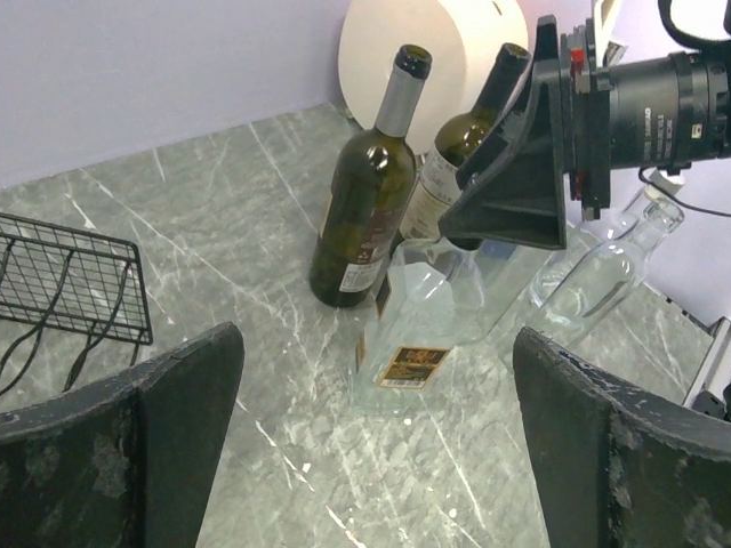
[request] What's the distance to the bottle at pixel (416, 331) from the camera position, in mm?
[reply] 381 mm.
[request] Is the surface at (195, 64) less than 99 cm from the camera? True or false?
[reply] True.
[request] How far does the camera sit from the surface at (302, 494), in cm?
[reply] 43.1 cm.
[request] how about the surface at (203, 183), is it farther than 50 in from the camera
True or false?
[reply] False.
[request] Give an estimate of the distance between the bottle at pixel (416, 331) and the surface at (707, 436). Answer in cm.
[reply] 31.2 cm.
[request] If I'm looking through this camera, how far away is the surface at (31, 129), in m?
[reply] 0.548 m.
